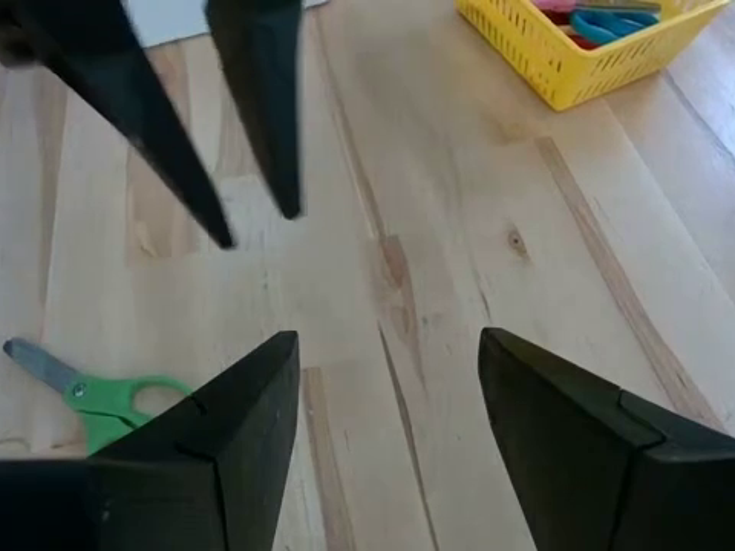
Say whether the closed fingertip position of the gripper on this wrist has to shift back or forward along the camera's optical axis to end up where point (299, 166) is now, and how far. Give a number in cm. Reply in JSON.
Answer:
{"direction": "forward", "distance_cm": 3.2}

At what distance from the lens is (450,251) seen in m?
0.274

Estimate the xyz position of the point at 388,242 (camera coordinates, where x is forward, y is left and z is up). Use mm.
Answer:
(278, -11, 18)

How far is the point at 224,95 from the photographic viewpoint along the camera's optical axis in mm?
338

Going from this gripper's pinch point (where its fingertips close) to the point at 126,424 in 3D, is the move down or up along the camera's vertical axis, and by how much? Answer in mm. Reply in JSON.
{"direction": "down", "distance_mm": 53}

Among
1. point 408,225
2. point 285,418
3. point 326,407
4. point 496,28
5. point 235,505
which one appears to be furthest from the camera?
point 496,28

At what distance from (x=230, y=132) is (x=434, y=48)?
0.511ft

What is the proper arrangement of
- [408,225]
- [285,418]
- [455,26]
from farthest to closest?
[455,26], [408,225], [285,418]

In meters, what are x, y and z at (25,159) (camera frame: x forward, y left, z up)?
(0.316, 0.224, 0.076)

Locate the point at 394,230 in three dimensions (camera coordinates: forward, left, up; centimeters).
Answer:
(28.1, -1.5, 2.5)

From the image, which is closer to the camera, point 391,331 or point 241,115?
point 241,115

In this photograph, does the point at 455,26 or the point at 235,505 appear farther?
the point at 455,26

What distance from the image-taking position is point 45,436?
232mm

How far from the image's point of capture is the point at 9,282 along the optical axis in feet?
0.893

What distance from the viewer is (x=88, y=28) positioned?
4.18 inches

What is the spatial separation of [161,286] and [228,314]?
43 millimetres

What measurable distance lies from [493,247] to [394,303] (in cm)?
6.4

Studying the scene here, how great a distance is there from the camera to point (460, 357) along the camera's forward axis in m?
0.245

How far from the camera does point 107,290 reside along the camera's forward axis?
26.9 centimetres

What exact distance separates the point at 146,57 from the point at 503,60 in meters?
0.289

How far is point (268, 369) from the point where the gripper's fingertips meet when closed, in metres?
0.035

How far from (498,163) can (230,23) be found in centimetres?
20.4

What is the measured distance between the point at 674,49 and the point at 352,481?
1.011ft

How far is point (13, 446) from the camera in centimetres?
23.0

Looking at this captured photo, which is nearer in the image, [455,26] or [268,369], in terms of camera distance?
[268,369]

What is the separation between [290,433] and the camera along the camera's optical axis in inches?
3.73

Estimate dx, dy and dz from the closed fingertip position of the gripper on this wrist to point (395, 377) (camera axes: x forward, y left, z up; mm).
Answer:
(132, -6, -31)
